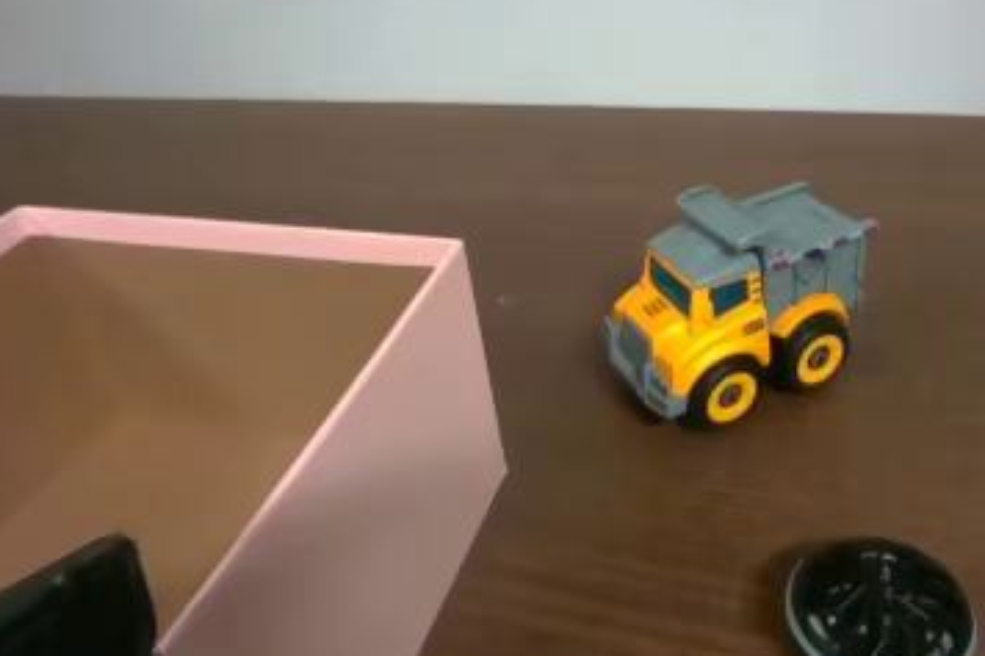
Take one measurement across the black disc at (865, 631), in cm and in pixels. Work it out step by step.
Actual span ≈ 5.2 cm
Edge pixels: (787, 631), (975, 631)
Span in the image = 975 − 787 = 188 px
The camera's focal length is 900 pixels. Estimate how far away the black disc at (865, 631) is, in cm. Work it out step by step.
Distance = focal length × actual span / span in the image = 900 × 5.2 / 188 = 24.9 cm
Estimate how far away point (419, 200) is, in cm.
54.4
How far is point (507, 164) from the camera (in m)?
0.58
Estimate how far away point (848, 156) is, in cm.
55.1
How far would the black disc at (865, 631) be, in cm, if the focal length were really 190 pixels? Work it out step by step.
Distance = focal length × actual span / span in the image = 190 × 5.2 / 188 = 5.3 cm
